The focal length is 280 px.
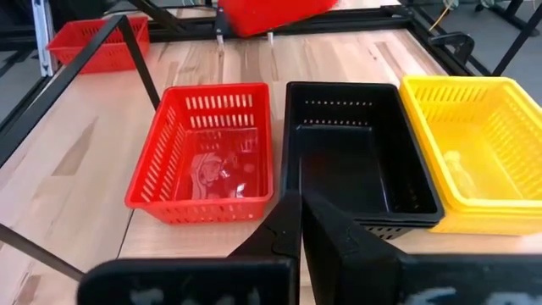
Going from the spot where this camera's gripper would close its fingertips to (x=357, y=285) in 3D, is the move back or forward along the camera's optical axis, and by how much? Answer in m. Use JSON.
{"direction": "back", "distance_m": 0.058}

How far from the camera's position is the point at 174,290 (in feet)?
0.118

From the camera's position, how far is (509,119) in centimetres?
31.4

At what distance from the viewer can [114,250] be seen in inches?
11.31

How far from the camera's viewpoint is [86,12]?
587mm

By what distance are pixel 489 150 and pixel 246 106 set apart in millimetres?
306

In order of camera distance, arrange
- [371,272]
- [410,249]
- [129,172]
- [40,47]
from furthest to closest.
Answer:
[40,47], [129,172], [410,249], [371,272]

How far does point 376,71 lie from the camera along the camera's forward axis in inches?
19.89

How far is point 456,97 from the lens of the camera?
0.335 meters

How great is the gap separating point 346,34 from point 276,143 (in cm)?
36.3

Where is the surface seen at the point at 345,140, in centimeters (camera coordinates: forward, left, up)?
(37.0, -9.1, 1.6)

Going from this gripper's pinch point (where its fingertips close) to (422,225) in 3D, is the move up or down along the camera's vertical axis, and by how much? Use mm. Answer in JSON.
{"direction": "down", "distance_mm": 41}

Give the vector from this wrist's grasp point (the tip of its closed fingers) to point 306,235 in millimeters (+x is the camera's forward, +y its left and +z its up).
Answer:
(-20, 1, -8)

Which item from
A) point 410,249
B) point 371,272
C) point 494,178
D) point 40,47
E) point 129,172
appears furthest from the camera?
point 40,47

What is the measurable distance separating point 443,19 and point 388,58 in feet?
9.046

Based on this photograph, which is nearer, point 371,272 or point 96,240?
point 371,272

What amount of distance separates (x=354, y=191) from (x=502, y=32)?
3.164 metres

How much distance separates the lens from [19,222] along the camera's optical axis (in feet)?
1.011

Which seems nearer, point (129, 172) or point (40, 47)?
point (129, 172)

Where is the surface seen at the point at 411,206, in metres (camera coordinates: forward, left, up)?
(0.268, -0.131, -0.053)

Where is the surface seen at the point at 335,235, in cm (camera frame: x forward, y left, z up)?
(6.9, -1.5, -2.1)

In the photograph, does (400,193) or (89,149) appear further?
(89,149)

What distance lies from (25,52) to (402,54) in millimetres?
778

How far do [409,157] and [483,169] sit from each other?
0.108m

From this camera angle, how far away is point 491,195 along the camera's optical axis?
0.970 feet

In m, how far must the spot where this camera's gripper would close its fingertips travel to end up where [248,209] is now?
0.173

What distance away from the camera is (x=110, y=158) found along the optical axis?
1.218 feet
